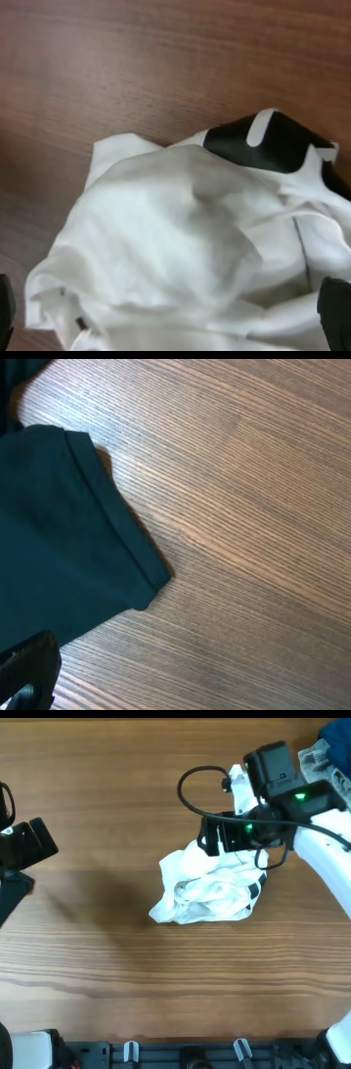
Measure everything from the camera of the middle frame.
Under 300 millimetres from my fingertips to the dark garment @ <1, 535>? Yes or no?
yes
